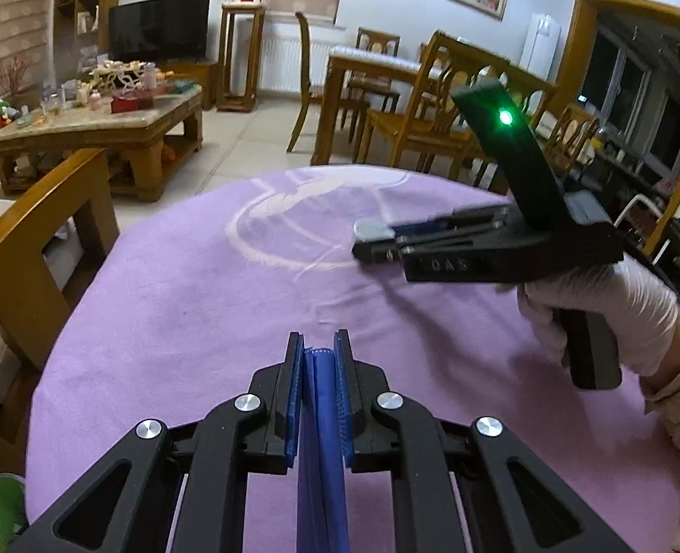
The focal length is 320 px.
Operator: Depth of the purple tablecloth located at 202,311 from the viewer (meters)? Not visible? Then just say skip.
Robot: Around 0.194 m
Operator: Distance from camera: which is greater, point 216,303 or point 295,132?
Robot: Point 295,132
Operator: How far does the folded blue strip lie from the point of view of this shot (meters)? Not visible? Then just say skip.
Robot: Around 0.091 m
